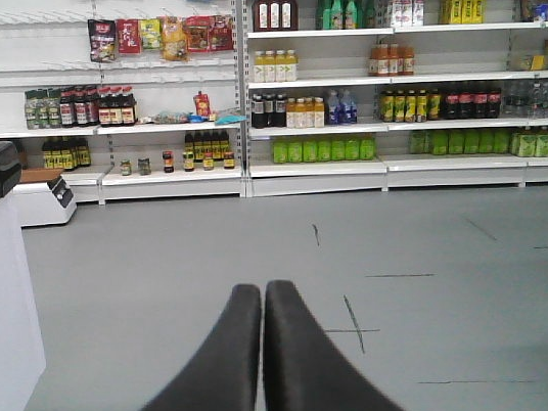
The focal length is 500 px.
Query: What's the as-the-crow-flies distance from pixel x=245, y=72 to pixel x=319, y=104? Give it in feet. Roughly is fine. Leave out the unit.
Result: 2
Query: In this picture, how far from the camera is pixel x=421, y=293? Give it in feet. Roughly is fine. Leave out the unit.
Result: 7
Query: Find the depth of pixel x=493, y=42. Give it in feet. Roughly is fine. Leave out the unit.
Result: 11
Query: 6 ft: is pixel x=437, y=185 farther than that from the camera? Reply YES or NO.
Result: YES.
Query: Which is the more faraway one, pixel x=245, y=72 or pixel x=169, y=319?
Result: pixel x=245, y=72
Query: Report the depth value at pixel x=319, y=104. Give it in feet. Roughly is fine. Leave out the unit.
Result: 10
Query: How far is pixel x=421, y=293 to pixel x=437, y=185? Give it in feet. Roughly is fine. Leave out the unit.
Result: 5
